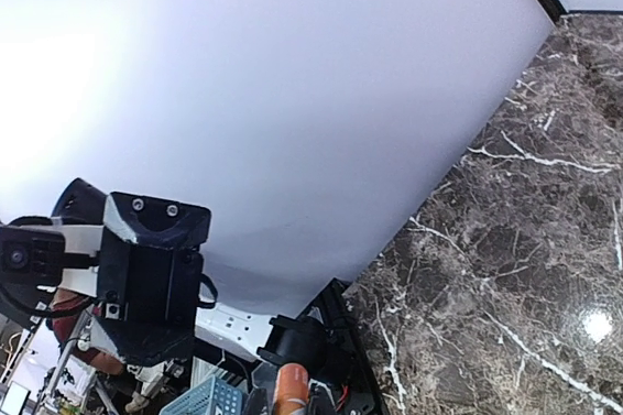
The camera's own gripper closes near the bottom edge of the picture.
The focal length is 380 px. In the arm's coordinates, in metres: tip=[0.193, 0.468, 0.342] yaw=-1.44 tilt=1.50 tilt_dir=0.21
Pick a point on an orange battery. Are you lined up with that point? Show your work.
Orange battery: pixel (288, 414)
Spot straight below the gripper: (288, 402)
Offset right in the picture ~ 0.005 m
Offset up in the picture ~ -0.007 m
Picture right, in the arm's axes = (cos(yaw), sin(yaw)) = (cos(-1.44), sin(-1.44)) = (0.130, -0.991)
Picture up, in the arm's axes = (-sin(yaw), cos(yaw)) = (0.991, 0.130)
Move = offset right * picture right + offset up * picture up = 0.005 * (0.130, -0.991) + (-0.007) * (0.991, 0.130) = (-0.006, -0.006) m
Target = tip + move = (0.193, 0.468) + (-0.006, -0.006) = (0.187, 0.462) m
Length of the move = sqrt((-0.006)**2 + (-0.006)**2) = 0.008 m
Lined up (within 0.02 m)? 0.008 < 0.02, so yes
